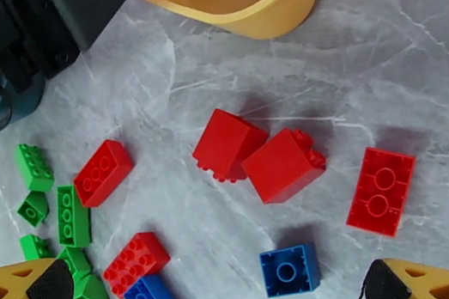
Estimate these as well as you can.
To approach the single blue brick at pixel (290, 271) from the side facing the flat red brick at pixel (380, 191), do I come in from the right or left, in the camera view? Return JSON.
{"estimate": "right"}
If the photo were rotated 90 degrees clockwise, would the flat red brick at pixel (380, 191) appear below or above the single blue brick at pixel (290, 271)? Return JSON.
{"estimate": "below"}
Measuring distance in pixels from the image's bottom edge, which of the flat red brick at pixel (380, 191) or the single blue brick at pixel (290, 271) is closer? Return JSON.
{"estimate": "the single blue brick"}
